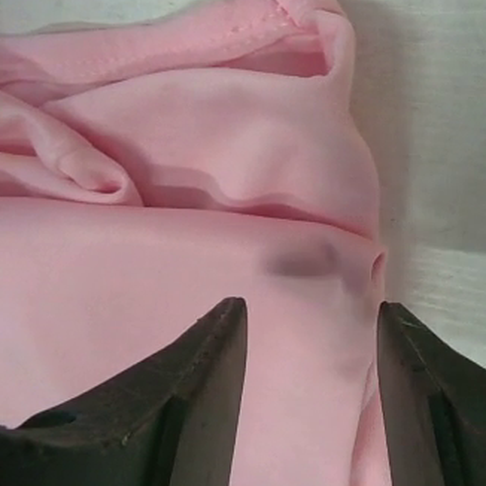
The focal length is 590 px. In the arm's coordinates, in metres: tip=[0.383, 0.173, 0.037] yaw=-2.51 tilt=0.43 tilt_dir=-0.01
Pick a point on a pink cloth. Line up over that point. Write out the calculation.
Pink cloth: pixel (81, 187)
Where the gripper would land: (326, 285)
Offset right in the picture ≈ -0.077 m
Offset up in the picture ≈ 0.014 m
Picture right, in the arm's axes = (cos(yaw), sin(yaw)) = (cos(-2.51), sin(-2.51)) = (-0.807, -0.590)
Picture up, in the arm's axes = (-sin(yaw), cos(yaw)) = (0.590, -0.807)
Move = offset right * picture right + offset up * picture up = -0.077 * (-0.807, -0.590) + 0.014 * (0.590, -0.807) = (0.070, 0.034) m
Goal = tip + move = (0.383, 0.173) + (0.070, 0.034) = (0.453, 0.207) m
Distance to move = sqrt(0.070^2 + 0.034^2) = 0.078 m
Lined up already (within 0.02 m)? 0.078 >= 0.02, so no
